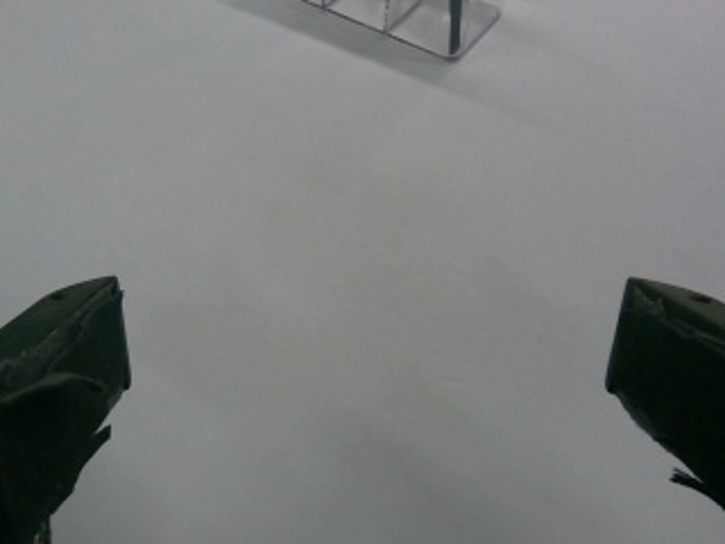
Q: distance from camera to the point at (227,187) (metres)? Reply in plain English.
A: The point at (227,187) has a depth from the camera of 0.212 metres.
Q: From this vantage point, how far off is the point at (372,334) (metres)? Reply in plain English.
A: The camera is separated from the point at (372,334) by 0.181 metres.
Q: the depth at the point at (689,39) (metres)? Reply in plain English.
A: The point at (689,39) has a depth from the camera of 0.274 metres.
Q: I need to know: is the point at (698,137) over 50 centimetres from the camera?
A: No
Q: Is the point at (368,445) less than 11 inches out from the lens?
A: Yes
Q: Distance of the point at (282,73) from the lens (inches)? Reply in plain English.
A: The estimated depth of the point at (282,73) from the camera is 9.9 inches.
